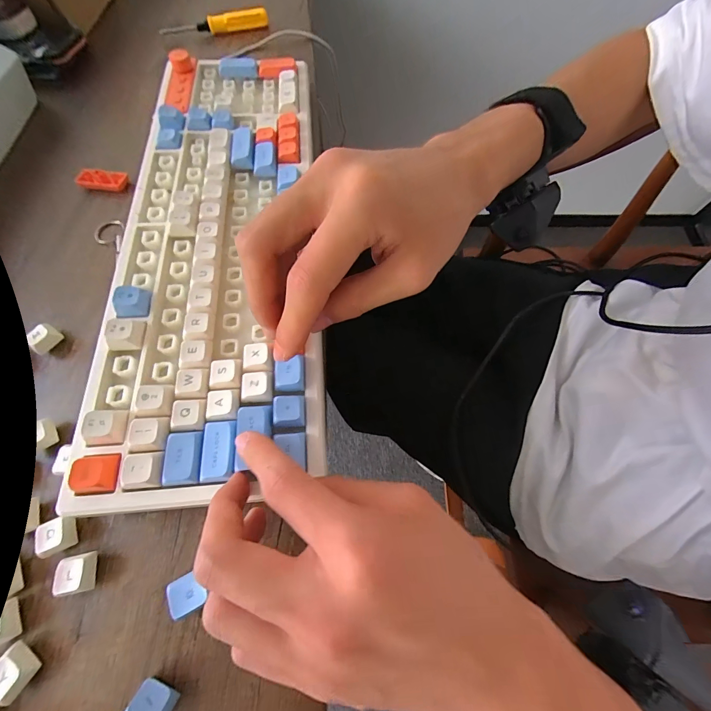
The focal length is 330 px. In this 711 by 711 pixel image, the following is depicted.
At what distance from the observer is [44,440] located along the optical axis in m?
0.20

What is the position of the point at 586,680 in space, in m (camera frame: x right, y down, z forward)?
(0.093, 0.131, 0.131)

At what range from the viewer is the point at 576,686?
0.419 feet

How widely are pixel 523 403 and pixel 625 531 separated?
169 mm

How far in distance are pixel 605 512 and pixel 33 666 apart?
417 millimetres

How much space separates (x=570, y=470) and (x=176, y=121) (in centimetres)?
48.2

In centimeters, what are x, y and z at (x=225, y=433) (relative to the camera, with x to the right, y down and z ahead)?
(-7.2, 4.3, 18.0)

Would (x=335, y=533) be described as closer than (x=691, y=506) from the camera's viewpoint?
Yes

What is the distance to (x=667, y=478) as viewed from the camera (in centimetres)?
28.4

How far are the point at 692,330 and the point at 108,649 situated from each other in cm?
39.0

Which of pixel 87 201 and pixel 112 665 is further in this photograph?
pixel 87 201

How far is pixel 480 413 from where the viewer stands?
0.45m

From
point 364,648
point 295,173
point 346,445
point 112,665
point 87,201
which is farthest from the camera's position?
point 346,445

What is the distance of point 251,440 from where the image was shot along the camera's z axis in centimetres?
16.3

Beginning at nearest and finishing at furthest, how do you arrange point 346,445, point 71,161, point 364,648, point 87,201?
point 364,648, point 87,201, point 71,161, point 346,445

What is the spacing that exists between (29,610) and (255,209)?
28.5 centimetres

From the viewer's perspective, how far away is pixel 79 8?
0.46 m

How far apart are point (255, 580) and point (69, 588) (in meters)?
0.13

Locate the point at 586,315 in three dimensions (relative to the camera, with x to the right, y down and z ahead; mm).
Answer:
(274, -47, 386)

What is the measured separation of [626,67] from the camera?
0.24 m

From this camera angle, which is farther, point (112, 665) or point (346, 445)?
point (346, 445)

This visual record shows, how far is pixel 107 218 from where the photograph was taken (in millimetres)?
281

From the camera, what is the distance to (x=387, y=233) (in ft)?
0.45
